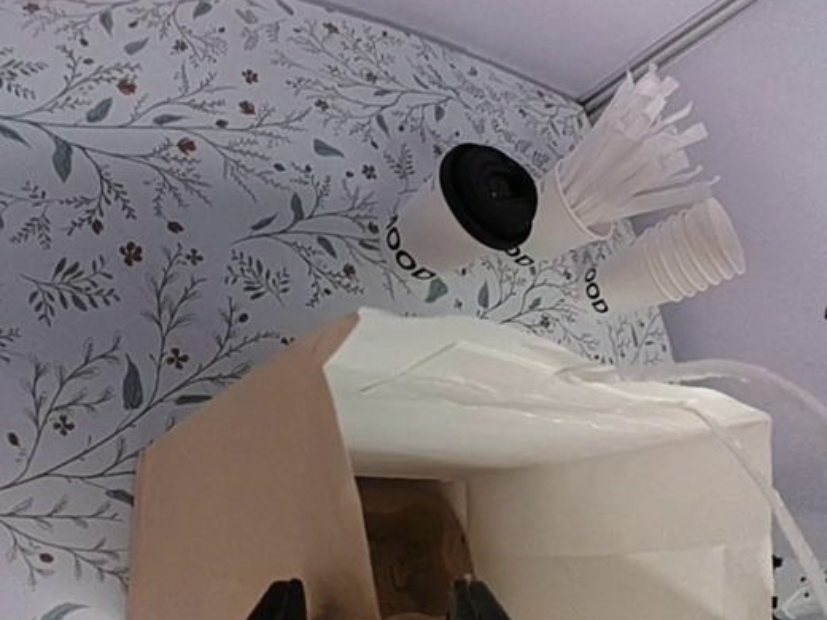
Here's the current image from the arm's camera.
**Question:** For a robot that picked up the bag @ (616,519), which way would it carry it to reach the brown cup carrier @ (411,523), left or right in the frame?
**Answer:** left

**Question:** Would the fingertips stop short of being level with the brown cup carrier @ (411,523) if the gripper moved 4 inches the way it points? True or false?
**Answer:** true

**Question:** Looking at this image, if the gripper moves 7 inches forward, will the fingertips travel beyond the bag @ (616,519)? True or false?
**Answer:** true

